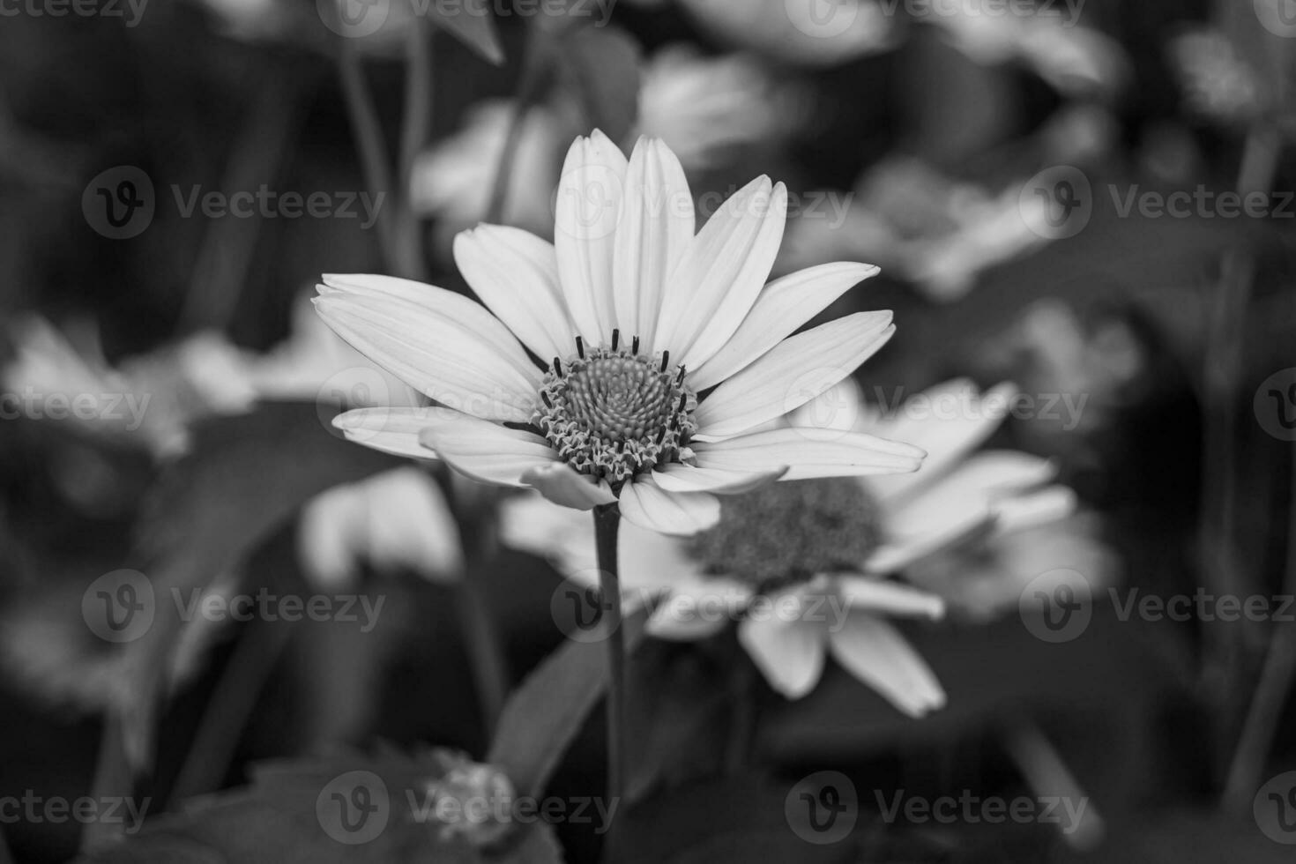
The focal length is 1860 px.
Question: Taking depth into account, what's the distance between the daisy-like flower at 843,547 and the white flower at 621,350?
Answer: ~48 millimeters

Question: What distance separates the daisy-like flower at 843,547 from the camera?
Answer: ~233 millimeters

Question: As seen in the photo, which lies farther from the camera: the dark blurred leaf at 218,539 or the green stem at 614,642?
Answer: the dark blurred leaf

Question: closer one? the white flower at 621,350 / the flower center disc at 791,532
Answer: the white flower

